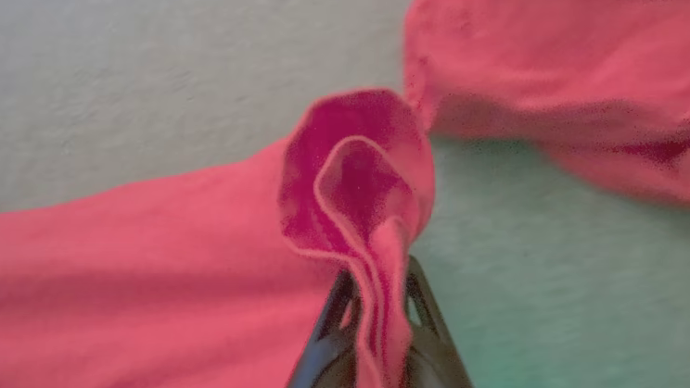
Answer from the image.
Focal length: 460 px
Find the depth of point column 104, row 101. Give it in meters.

~0.190 m.

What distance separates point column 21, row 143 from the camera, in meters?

~0.181 m.

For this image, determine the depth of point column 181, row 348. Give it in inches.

~4.6 in.

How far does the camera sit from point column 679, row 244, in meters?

~0.136 m.

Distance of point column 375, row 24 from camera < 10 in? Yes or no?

Yes.

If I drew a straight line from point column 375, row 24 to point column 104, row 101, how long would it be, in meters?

~0.117 m.

